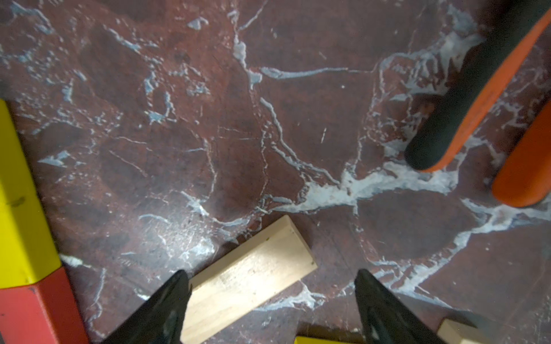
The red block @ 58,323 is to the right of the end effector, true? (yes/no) No.
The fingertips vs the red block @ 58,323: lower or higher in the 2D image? Higher.
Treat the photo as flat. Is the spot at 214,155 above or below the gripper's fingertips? Above.
